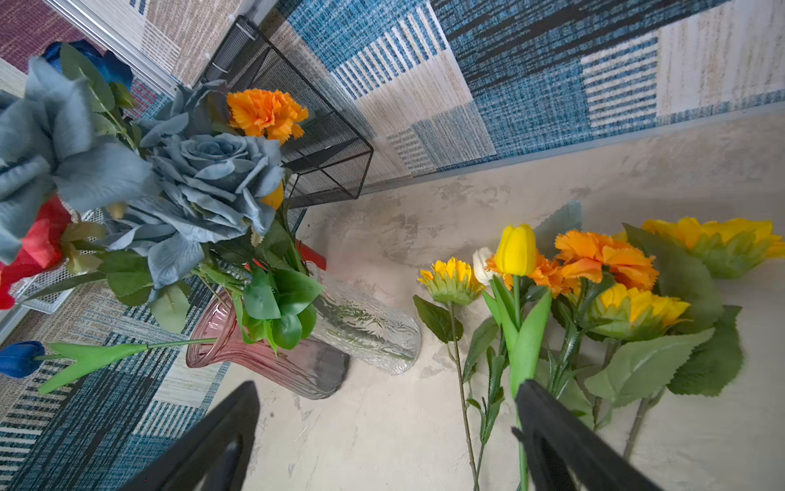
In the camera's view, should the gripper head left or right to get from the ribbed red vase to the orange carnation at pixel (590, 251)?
right

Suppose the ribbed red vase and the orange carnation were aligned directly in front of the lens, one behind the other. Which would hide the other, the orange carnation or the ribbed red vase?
the orange carnation

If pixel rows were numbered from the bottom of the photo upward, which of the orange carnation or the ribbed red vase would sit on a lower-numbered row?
the ribbed red vase

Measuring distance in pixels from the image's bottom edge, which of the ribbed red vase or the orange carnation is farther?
the orange carnation

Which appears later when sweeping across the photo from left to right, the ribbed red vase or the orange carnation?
the orange carnation

